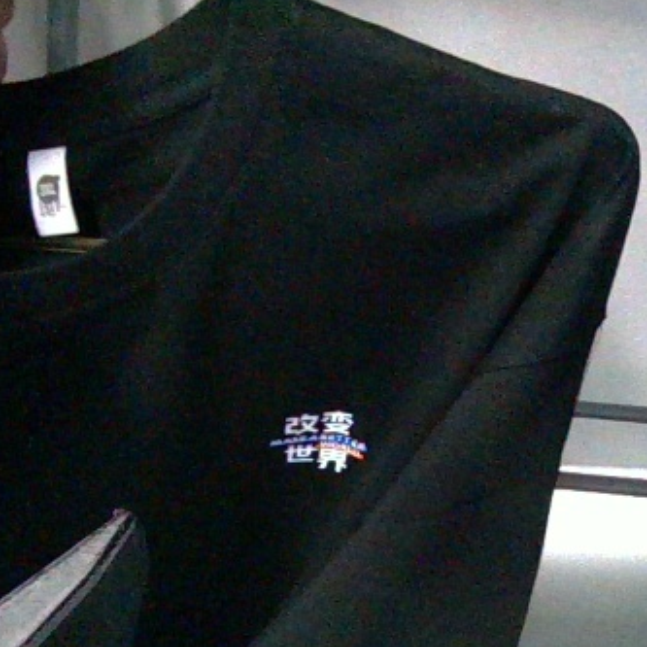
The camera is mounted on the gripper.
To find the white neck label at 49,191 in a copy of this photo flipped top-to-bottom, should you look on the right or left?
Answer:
Left
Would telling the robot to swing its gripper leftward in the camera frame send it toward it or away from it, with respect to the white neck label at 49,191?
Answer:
Toward it
